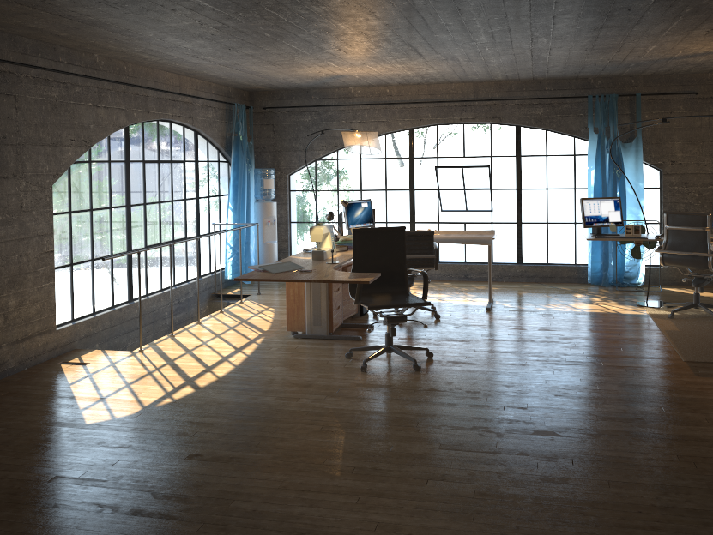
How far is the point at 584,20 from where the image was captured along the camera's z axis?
17.2ft

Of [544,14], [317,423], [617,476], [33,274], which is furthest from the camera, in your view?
[33,274]

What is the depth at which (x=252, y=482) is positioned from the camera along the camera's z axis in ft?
12.3

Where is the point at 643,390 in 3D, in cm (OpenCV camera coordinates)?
(188, 80, 508)

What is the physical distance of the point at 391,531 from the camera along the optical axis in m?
3.26

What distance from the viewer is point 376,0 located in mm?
4496

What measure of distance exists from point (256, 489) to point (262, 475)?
16cm

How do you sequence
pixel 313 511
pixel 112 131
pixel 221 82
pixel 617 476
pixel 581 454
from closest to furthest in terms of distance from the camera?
pixel 313 511 → pixel 617 476 → pixel 581 454 → pixel 112 131 → pixel 221 82

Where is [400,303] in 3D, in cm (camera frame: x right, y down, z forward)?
(32, 26, 568)

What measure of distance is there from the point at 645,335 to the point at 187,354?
12.7ft

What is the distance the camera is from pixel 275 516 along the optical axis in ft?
11.1

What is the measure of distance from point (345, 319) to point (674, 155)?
4552mm

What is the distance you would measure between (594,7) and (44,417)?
4.33 metres

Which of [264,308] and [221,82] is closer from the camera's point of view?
[264,308]

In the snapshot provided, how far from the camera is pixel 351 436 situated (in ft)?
14.2

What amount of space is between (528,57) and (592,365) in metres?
3.11

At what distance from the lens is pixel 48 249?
19.8ft

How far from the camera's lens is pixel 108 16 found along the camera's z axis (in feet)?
15.9

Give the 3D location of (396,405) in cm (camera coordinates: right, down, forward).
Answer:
(25, 86, 484)

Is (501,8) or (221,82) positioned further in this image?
(221,82)

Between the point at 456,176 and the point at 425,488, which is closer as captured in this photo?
the point at 425,488

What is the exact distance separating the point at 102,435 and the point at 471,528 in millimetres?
2223

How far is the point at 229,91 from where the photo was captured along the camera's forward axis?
9.40m
